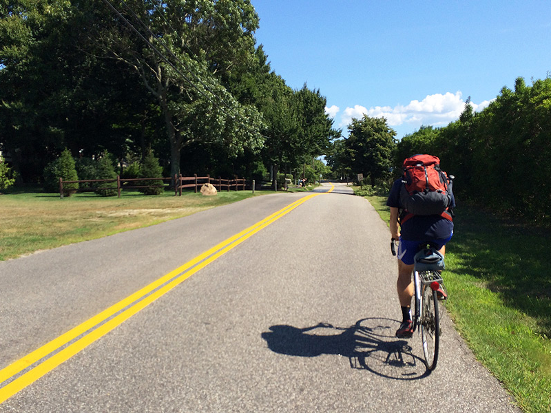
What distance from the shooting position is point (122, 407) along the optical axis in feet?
9.38

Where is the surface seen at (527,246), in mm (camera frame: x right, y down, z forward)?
(5900, 944, 9446)

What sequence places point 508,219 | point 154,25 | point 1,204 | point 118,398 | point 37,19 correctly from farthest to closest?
point 37,19, point 154,25, point 1,204, point 508,219, point 118,398

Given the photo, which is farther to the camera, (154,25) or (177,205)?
(154,25)

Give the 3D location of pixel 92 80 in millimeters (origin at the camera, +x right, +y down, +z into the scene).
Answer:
(-14685, -10156, 33029)

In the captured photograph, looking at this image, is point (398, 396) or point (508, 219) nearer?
point (398, 396)

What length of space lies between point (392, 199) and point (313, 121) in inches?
1771

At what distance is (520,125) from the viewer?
11.5m

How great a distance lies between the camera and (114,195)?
27.6 metres

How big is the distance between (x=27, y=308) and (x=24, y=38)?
36.0 metres

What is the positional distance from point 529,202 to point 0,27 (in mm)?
39045

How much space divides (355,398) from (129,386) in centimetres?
171

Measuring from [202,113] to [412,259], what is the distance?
27467 mm

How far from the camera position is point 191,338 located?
406 centimetres

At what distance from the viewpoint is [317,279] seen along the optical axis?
251 inches

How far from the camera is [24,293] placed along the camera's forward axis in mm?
5588

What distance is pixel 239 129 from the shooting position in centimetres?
3171

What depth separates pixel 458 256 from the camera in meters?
8.64

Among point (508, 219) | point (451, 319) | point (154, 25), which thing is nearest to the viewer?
point (451, 319)

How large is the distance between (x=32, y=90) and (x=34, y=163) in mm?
12296

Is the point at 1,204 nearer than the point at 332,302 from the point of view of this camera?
No

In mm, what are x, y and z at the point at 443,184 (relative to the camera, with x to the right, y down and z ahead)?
(1510, -201, 3627)

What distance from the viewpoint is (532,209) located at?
11.2 metres
